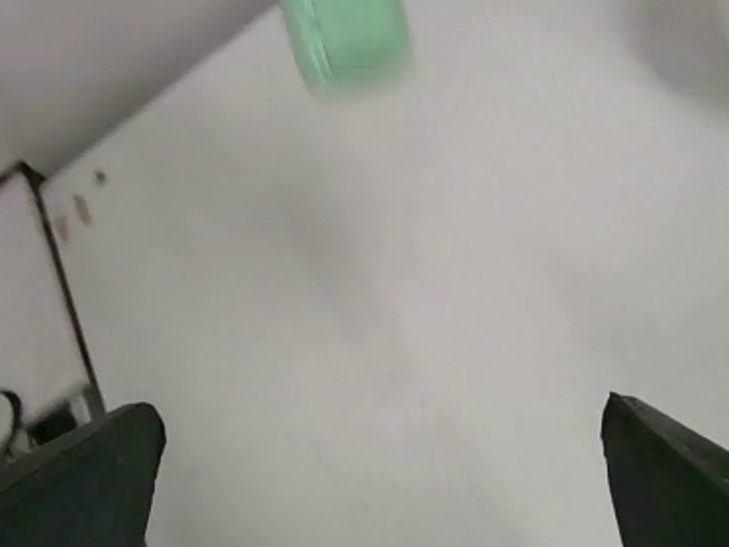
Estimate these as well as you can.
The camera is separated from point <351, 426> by 0.377 m.
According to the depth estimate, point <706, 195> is 0.348 m from the camera.
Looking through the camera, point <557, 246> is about 0.370 m away.
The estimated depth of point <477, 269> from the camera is 0.383 m.
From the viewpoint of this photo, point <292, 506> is 0.373 m away.
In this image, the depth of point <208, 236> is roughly 0.471 m.
